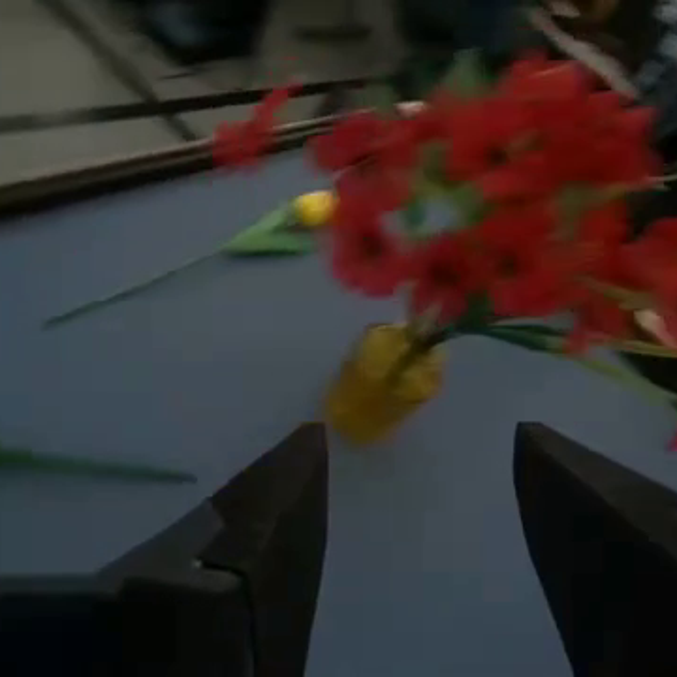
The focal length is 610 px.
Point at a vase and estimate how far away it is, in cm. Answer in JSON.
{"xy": [386, 384], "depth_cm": 44.5}
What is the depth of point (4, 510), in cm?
34.0
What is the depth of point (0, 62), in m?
1.895
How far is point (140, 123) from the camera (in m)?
2.036
